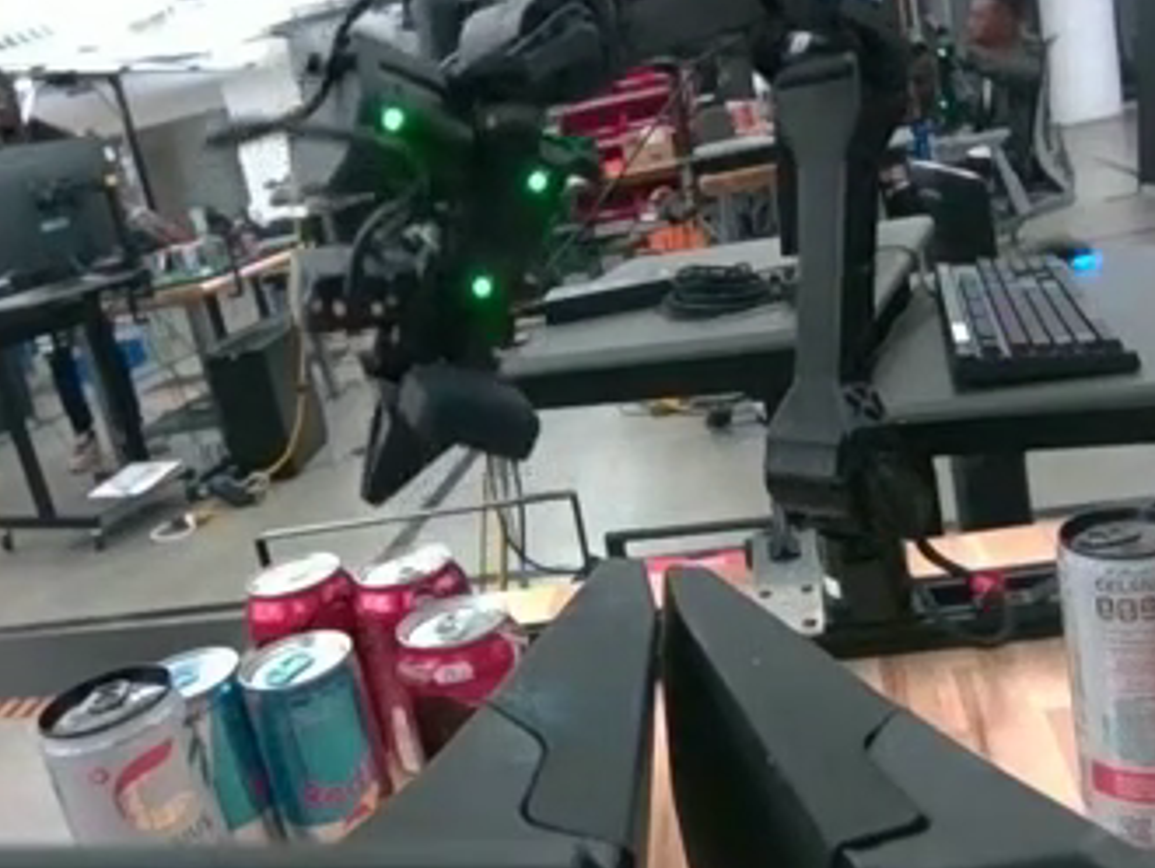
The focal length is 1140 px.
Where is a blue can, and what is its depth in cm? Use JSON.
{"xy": [299, 677], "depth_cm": 49.5}
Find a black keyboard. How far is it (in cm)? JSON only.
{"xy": [1027, 334], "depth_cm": 107.4}
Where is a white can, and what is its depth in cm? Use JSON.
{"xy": [1121, 547], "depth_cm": 50.5}
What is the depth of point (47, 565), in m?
4.074
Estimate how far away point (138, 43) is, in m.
5.393
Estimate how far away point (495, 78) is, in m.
0.528
